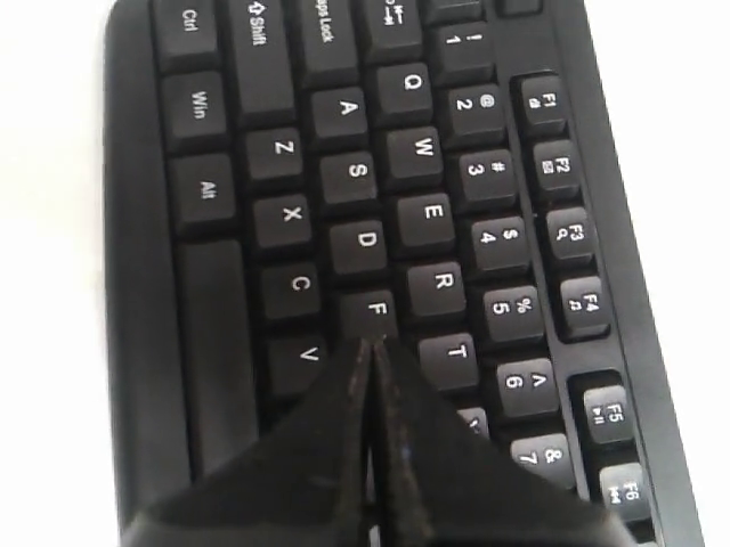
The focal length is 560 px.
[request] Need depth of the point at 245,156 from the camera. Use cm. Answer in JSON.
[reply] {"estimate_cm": 15}
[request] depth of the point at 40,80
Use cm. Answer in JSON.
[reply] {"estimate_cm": 17}
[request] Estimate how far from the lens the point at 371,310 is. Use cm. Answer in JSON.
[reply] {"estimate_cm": 15}
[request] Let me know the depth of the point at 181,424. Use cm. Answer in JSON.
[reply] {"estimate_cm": 14}
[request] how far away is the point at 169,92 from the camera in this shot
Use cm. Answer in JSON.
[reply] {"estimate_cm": 15}
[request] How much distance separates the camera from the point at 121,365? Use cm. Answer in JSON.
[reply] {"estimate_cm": 15}
